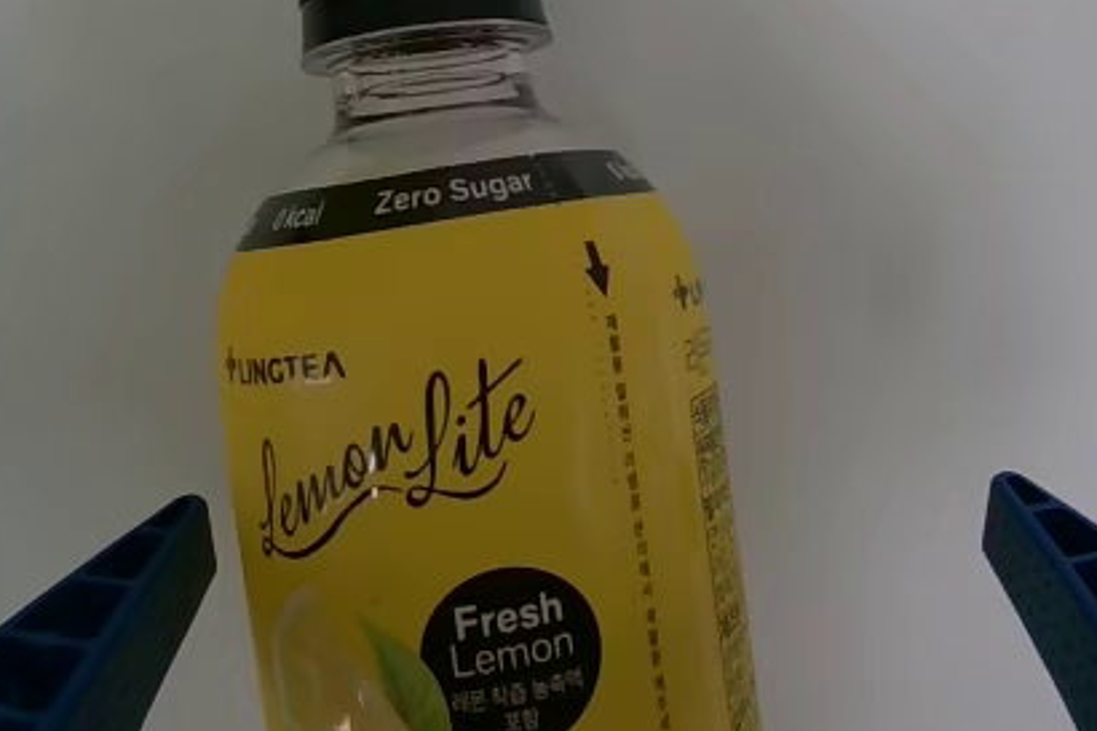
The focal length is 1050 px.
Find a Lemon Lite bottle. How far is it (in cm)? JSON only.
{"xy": [472, 413], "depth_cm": 10.9}
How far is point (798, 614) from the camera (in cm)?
17.7
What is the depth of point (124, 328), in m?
0.17
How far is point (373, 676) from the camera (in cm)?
11.1
